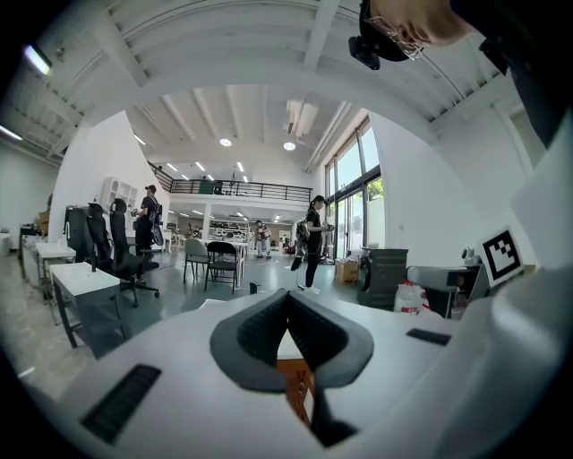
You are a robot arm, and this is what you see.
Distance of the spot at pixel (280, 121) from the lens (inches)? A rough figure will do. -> Around 183 inches.
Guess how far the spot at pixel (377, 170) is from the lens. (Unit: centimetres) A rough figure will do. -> It's 273 centimetres away.
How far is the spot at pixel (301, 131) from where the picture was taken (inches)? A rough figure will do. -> That's 185 inches.
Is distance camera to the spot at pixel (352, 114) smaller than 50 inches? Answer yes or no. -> No.
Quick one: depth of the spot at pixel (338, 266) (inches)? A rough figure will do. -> 109 inches.
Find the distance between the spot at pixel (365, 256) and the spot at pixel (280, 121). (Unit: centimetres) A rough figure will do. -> Straight line: 572 centimetres.
